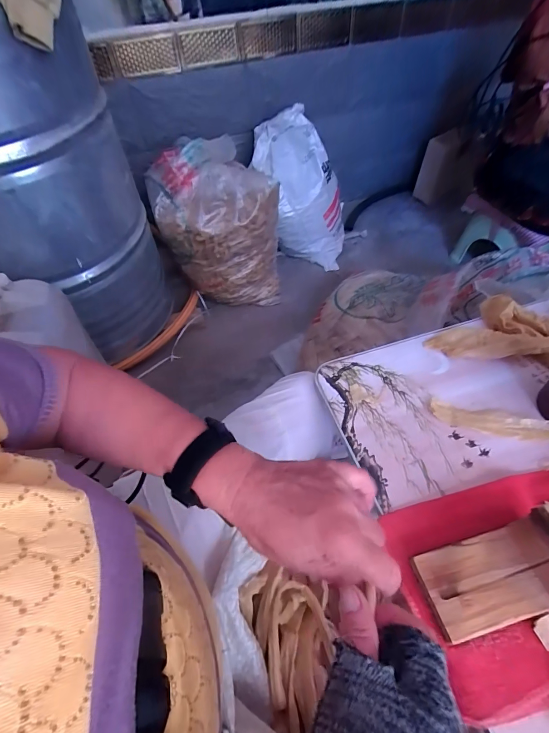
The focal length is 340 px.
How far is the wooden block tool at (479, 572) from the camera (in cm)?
25.7
